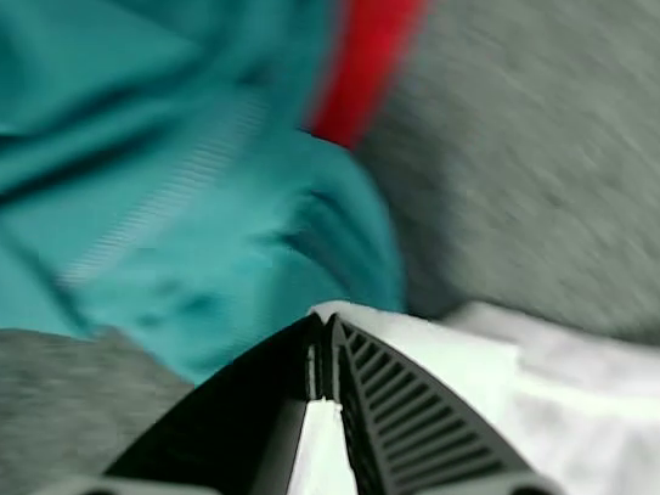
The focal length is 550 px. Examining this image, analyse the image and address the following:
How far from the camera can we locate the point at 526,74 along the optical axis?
7.20 inches

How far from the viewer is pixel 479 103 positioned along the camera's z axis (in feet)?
0.598

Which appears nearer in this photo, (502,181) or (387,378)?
(387,378)

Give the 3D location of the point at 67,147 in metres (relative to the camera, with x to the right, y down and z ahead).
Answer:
(-0.061, -0.023, 0.131)

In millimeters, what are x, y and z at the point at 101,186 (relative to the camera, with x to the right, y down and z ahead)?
(-55, -15, 135)

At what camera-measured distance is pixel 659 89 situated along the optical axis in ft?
0.626

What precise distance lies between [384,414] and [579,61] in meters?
0.147

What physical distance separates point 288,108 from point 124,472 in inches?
3.87

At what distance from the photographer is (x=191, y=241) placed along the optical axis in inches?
5.68

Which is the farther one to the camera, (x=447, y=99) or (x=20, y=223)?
(x=447, y=99)

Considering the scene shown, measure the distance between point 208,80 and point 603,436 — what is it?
182 millimetres

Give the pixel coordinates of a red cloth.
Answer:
(374, 40)

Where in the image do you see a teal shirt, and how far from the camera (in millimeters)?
(145, 140), 135 millimeters

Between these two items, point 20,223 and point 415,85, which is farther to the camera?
point 415,85

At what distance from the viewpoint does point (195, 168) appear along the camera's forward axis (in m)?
0.138

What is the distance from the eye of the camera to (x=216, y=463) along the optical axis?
8.5cm

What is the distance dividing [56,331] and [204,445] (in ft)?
0.272

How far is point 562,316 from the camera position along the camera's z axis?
0.665 feet

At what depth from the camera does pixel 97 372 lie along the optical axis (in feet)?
0.586
